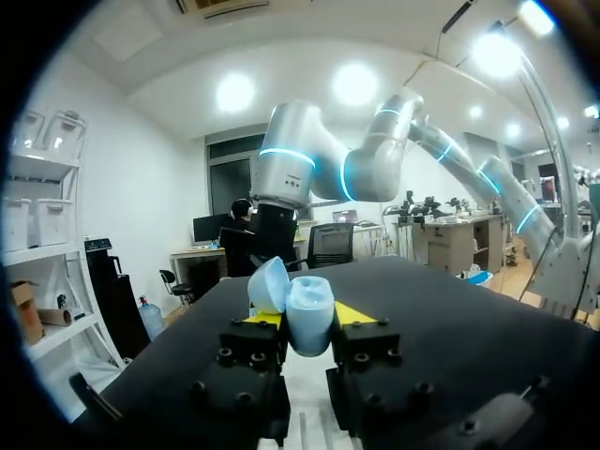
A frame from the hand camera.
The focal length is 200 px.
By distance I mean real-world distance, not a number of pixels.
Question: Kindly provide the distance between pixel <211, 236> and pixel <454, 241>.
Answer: approximately 2.74 metres

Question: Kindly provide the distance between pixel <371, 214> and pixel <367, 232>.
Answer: approximately 0.32 metres

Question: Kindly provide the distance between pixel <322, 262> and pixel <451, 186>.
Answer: approximately 2.76 metres

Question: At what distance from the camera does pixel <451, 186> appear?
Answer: approximately 2.71 metres

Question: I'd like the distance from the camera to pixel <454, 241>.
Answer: approximately 1.35 metres

